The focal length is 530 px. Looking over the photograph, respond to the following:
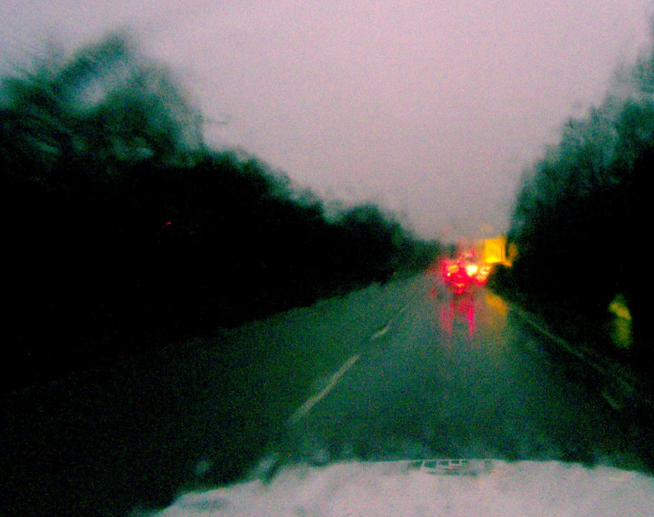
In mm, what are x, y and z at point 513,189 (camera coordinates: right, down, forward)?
(19857, -7315, 53793)

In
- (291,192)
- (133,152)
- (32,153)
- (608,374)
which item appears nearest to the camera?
(608,374)

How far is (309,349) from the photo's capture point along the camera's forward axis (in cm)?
1007

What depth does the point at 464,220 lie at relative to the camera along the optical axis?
5605 cm

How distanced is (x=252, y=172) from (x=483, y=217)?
105 ft

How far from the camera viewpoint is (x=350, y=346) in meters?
10.1

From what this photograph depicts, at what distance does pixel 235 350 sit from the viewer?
10153 millimetres

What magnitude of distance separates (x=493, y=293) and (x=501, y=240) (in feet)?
18.9

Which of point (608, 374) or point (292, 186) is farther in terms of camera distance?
point (292, 186)

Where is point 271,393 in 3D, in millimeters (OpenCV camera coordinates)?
(-624, 1590, 6589)

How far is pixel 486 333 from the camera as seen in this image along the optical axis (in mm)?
54970

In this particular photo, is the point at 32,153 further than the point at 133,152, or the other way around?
the point at 133,152

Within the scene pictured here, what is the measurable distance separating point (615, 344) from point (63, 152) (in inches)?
619

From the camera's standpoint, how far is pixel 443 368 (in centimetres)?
745

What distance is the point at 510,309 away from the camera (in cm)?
5444

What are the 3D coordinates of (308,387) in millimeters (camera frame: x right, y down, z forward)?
(-205, 1605, 6849)

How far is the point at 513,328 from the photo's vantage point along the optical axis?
2131 inches

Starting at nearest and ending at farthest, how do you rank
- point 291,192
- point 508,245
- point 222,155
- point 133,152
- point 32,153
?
point 32,153
point 133,152
point 222,155
point 291,192
point 508,245

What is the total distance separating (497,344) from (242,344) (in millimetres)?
48423

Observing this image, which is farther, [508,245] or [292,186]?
[508,245]

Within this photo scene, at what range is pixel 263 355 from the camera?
9.64 meters

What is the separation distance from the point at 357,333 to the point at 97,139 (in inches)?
453

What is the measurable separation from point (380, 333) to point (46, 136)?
1268 cm
